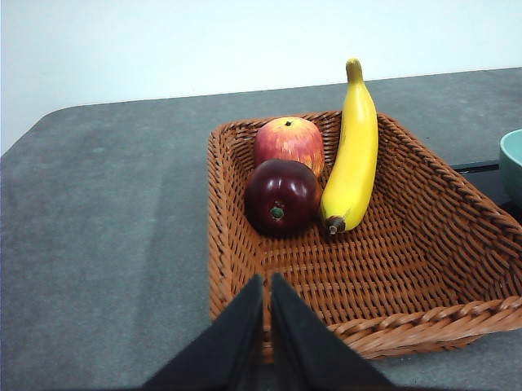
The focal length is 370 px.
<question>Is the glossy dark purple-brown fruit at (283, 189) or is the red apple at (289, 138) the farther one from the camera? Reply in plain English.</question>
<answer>Checking the glossy dark purple-brown fruit at (283, 189) against the red apple at (289, 138), the farther from the camera turns out to be the red apple.</answer>
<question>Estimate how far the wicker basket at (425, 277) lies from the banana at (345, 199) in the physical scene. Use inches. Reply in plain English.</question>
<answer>Between the banana at (345, 199) and the wicker basket at (425, 277), the distance is 3.2 in.</answer>
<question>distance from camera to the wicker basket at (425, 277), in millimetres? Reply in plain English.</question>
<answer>Looking through the camera, the wicker basket at (425, 277) is about 271 mm away.</answer>
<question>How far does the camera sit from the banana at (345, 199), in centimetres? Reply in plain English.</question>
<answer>The camera sees the banana at (345, 199) at a depth of 29.2 cm.</answer>
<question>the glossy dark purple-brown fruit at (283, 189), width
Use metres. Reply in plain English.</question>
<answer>The glossy dark purple-brown fruit at (283, 189) has a width of 0.060 m.</answer>
